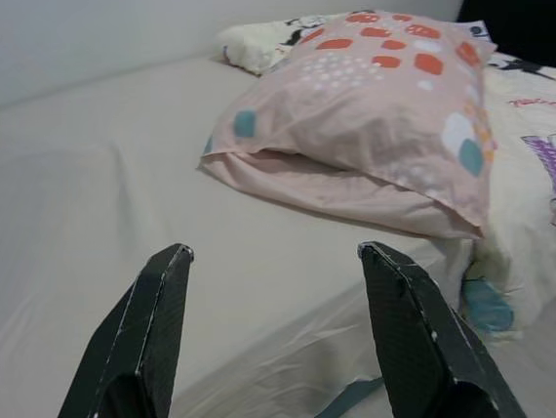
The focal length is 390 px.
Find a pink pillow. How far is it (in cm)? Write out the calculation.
Pixel: (375, 98)
Edges: (250, 88), (491, 140)
Size in the image = sqrt((491 - 250)^2 + (140 - 88)^2) = 247 px
Actual size: about 36.1 cm
Distance from the camera = focal length * actual size / size in the image = 390 * 36.1 / 247 = 57.0 cm
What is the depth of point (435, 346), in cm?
7.0
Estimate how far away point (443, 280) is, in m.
0.565
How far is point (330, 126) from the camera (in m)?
0.554
